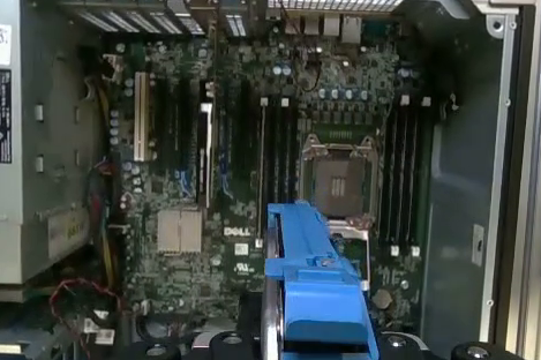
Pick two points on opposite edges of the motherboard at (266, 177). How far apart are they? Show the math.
Real size ≈ 30.9 cm
Edges: (121, 180), (425, 175)
Size in the image = √((425 − 121)² + (180 − 175)²) = 304 px
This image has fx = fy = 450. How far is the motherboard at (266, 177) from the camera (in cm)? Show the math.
Distance = focal length × real size / size in the image = 450 × 30.9 / 304 = 45.7 cm
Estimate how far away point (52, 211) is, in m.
0.359
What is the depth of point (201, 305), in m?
0.472
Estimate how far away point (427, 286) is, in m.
0.461
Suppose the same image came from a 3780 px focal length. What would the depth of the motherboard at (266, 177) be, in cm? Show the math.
Distance = focal length × real size / size in the image = 3780 × 30.9 / 304 = 384.2 cm
